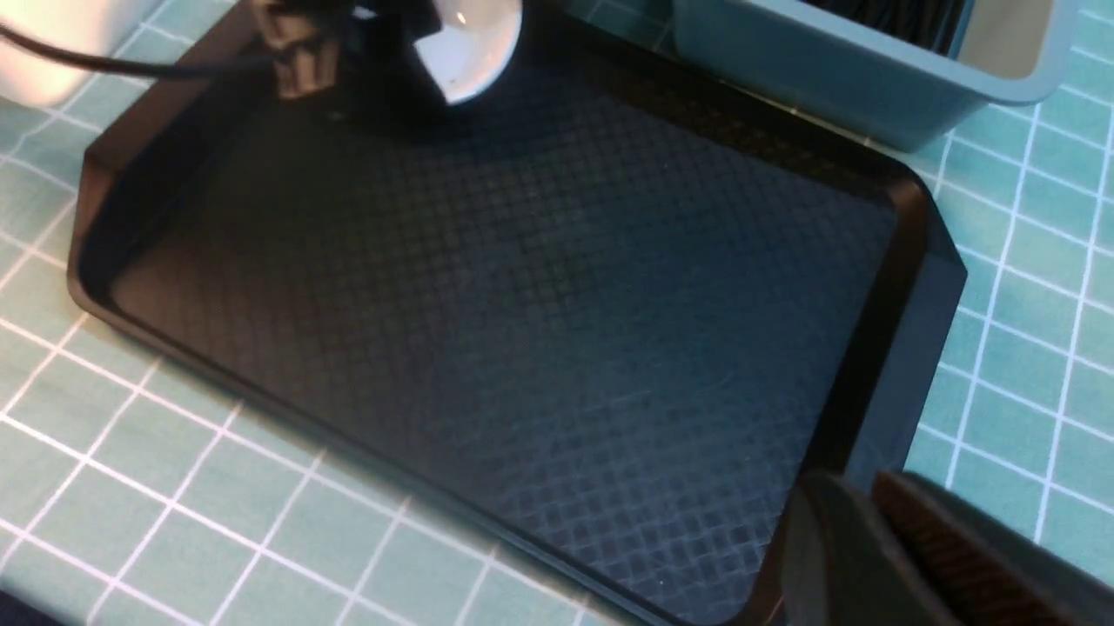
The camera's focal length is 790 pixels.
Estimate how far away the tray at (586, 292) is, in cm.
41.5
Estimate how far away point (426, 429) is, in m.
0.39
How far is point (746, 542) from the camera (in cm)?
38.1
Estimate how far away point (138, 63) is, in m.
0.43
